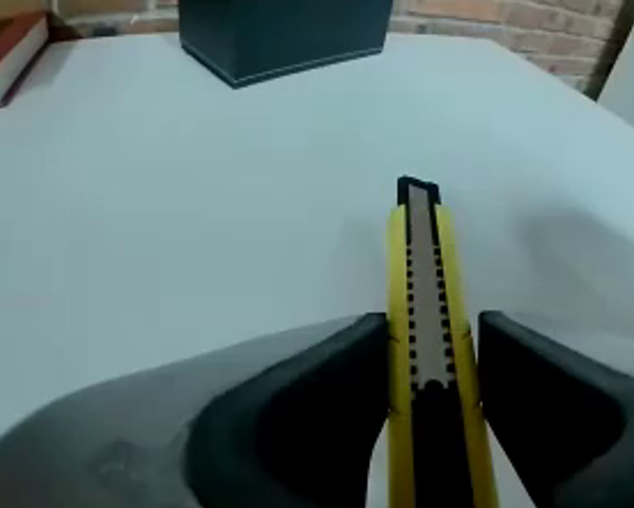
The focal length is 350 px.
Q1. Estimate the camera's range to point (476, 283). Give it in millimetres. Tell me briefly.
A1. Roughly 177 mm from the viewpoint.

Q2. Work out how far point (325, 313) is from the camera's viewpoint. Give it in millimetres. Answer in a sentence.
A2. The depth is 169 mm.

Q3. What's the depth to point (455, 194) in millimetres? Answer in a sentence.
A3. It's 219 mm away.

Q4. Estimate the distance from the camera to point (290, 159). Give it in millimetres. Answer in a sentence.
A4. It's roughly 234 mm from the lens.

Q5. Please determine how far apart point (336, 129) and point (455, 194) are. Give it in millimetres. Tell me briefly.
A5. approx 106 mm

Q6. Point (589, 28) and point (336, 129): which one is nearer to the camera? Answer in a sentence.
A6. Point (336, 129) is the nearer one.

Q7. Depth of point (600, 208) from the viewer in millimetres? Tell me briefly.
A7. Maybe 211 mm.

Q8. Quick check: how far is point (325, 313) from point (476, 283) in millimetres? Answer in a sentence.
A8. My estimate is 81 mm.

